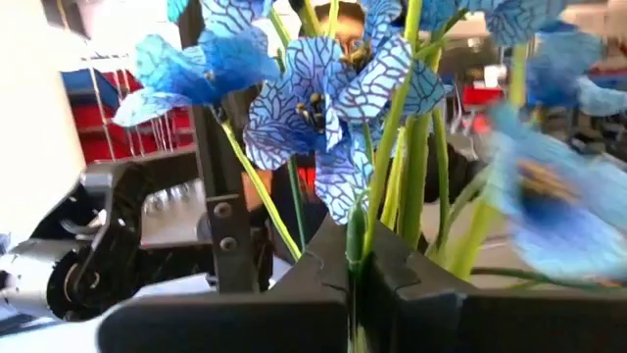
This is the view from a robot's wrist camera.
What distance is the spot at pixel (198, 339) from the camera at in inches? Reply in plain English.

It's about 1.4 in away.

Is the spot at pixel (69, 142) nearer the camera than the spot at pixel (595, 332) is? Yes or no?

no

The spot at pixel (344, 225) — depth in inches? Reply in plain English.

That's 3.7 in.

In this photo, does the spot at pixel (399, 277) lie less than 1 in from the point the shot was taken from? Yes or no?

no

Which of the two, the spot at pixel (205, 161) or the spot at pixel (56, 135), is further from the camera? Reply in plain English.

The spot at pixel (56, 135).

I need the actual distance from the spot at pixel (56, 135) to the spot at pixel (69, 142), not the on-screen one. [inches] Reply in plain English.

Just about 3.4 in.

